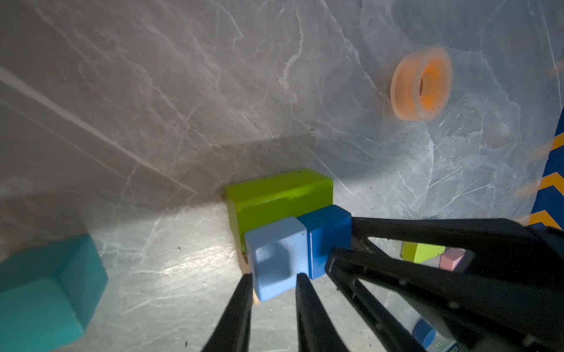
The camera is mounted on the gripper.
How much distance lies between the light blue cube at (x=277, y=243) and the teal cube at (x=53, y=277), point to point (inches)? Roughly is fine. 3 in.
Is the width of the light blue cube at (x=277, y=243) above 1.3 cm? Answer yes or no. Yes.
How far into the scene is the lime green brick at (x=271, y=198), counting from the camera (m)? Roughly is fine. 0.10 m.
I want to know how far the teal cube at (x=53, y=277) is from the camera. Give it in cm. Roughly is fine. 7 cm.
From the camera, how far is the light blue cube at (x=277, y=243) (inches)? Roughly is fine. 4 in.
